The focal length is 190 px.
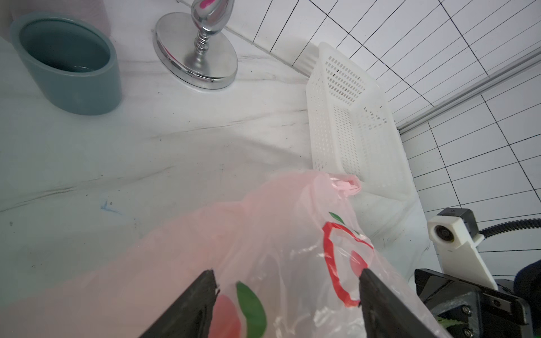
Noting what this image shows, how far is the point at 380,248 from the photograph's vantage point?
47.8 centimetres

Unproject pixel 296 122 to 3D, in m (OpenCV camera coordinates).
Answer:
(0.041, -0.108, 0.458)

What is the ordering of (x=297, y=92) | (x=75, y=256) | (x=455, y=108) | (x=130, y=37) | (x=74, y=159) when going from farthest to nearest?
(x=455, y=108), (x=297, y=92), (x=130, y=37), (x=74, y=159), (x=75, y=256)

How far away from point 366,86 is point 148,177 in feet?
1.876

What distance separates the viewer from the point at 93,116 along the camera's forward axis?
0.779 feet

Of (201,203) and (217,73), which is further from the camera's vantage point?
(217,73)

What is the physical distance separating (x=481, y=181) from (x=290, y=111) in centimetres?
65.9

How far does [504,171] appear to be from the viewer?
57.0cm

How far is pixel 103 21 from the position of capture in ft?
0.922

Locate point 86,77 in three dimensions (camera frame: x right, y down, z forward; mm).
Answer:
(-195, -87, 190)

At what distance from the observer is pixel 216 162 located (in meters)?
0.310

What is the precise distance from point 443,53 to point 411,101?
179mm

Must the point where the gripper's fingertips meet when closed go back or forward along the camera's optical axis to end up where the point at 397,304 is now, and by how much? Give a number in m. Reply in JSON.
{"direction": "back", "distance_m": 0.026}

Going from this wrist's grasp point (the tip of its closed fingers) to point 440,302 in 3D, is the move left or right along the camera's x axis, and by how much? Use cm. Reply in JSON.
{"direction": "right", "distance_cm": 17.8}

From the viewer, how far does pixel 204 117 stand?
326 mm

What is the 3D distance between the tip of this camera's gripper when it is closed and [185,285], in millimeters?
178

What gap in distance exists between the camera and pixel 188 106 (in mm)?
316

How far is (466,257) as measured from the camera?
22.8cm

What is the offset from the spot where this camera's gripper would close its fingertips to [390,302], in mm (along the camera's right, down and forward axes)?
(41, -4, -25)

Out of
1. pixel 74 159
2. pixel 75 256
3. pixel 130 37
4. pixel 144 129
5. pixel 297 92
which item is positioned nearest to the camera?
pixel 75 256

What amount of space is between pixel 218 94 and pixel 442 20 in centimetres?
56.8

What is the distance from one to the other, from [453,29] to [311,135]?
17.78 inches

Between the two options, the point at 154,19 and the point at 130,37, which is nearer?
the point at 130,37

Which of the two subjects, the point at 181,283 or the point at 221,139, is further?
the point at 221,139

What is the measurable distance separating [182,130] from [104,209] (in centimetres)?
13.7

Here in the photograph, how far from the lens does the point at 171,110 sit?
0.296m

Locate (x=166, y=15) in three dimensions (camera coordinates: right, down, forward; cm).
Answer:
(-19.3, -24.7, 32.2)
